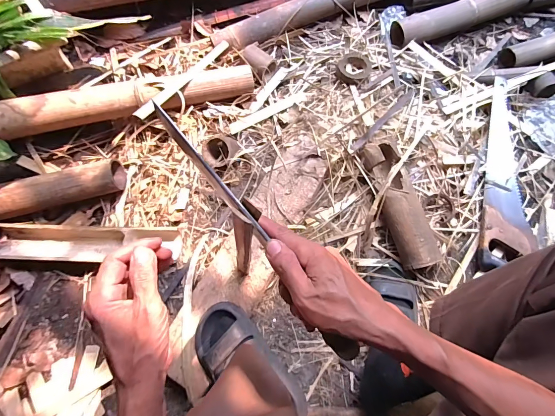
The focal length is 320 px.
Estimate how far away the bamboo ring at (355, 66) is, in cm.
89.1
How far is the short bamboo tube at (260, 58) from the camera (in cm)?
88.9
